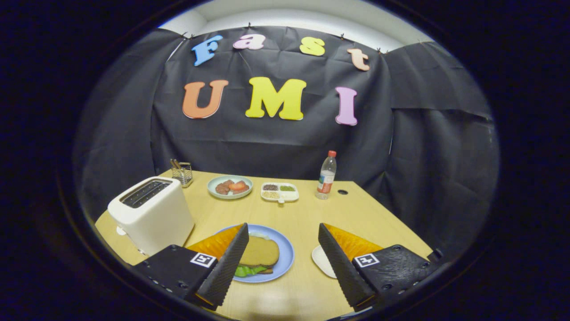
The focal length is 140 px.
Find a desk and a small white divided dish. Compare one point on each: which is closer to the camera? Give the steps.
Desk: pixel (307, 214), depth ≈ 48.7 cm
Small white divided dish: pixel (294, 194), depth ≈ 60.7 cm
Compare the depths: 48.7 < 60.7
Closer: desk
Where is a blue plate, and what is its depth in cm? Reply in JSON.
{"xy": [285, 250], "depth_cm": 28.7}
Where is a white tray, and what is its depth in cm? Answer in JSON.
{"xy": [321, 261], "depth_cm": 26.2}
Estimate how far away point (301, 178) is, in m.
0.96
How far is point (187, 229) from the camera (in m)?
0.26
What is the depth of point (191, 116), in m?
0.73
